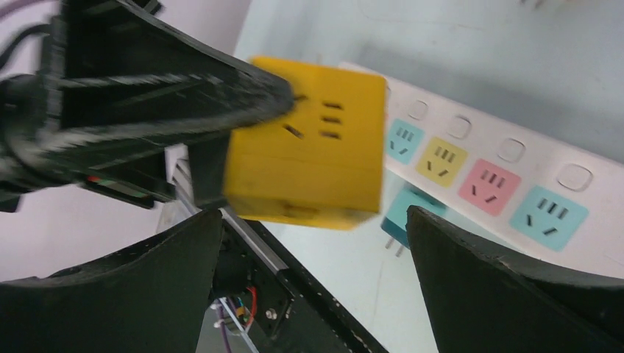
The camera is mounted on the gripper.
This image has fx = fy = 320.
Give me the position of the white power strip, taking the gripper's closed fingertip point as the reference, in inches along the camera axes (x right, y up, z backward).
(6.1, 0.4, -2.7)
